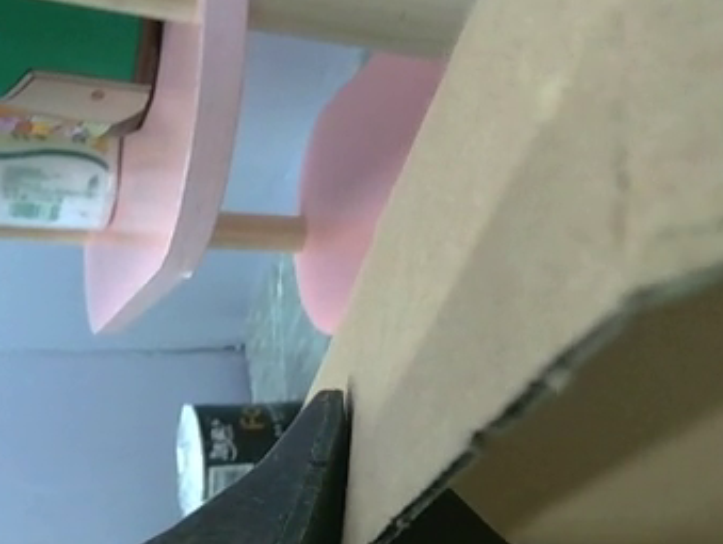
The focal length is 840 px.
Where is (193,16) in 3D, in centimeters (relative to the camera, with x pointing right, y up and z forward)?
(-5.8, 8.8, 29.3)

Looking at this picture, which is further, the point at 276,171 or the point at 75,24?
the point at 276,171

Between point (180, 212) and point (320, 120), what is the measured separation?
369 mm

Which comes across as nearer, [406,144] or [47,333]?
[406,144]

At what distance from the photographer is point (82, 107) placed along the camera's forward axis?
1.178 ft

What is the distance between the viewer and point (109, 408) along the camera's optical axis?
880 mm

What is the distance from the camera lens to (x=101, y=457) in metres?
0.843

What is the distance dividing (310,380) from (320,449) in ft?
2.051

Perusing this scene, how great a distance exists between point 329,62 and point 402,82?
0.531 feet

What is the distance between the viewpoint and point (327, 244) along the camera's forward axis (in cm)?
62.8

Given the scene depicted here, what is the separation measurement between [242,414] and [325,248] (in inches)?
6.61

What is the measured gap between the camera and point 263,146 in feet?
2.387

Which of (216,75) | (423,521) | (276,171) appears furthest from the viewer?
(276,171)

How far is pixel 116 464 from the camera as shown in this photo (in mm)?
845

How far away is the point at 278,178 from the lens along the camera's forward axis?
760mm

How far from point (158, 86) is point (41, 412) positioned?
0.592 meters

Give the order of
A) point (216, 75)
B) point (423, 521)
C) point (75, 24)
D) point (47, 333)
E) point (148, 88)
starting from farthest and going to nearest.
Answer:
point (47, 333) → point (148, 88) → point (75, 24) → point (216, 75) → point (423, 521)

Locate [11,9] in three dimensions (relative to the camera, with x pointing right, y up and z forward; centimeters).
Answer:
(-13.1, 9.8, 32.2)

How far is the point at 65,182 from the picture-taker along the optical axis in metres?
0.450

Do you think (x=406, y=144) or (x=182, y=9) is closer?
(x=182, y=9)

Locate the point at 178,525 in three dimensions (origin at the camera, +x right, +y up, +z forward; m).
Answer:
(-0.019, -0.027, 0.088)

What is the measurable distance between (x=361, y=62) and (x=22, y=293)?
16.05 inches

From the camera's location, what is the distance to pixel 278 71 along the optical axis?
2.200 feet
